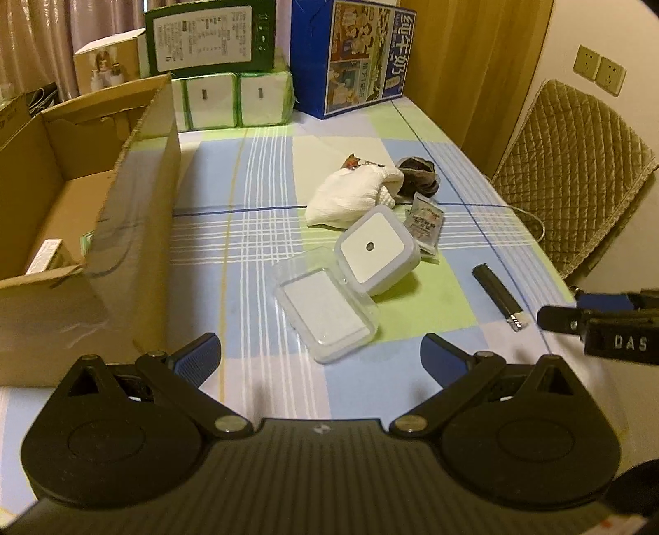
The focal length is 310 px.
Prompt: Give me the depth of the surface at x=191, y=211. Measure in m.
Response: 0.324 m

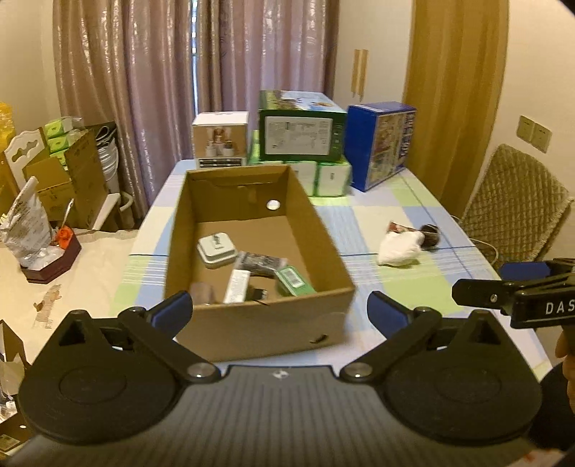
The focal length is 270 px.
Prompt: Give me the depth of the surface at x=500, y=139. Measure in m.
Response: 0.800 m

